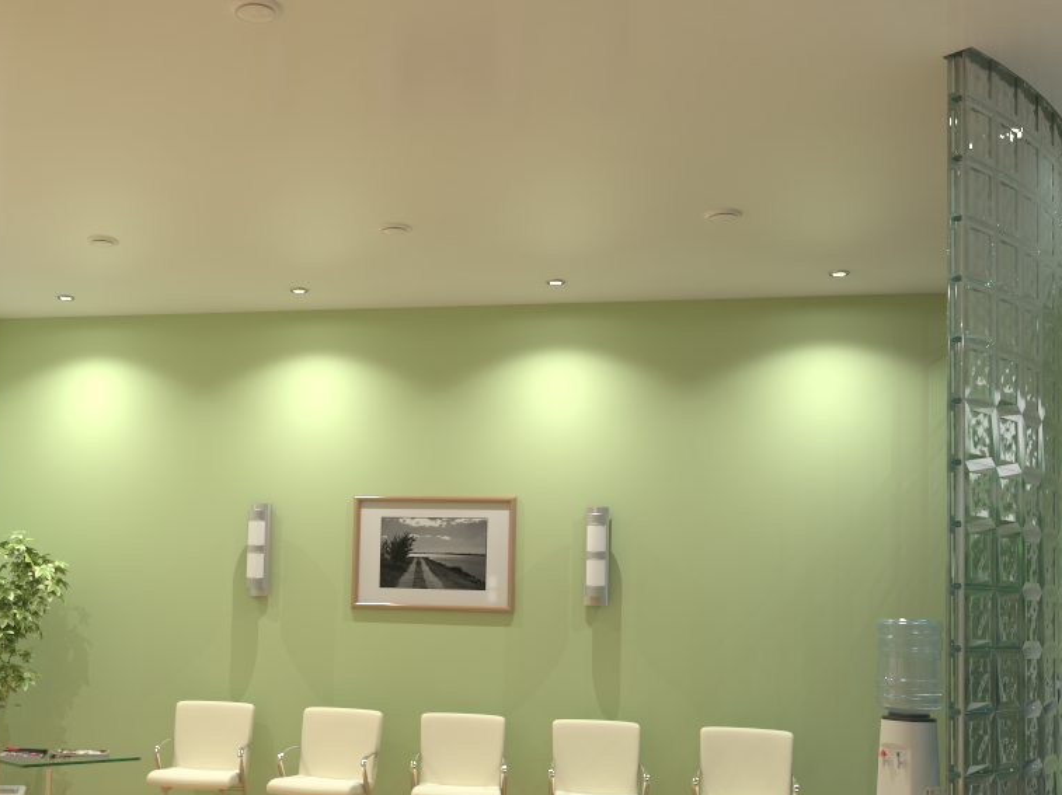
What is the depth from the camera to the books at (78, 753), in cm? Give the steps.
Edges: (49, 753), (109, 753)
Physical size across the line of sight ≈ 33.5 cm
Size in pixels = 109 - 49 = 60 px
Focal length ≈ 1240 px
Depth = focal length * physical size / size in pixels = 1240 * 33.5 / 60 = 692.3 cm
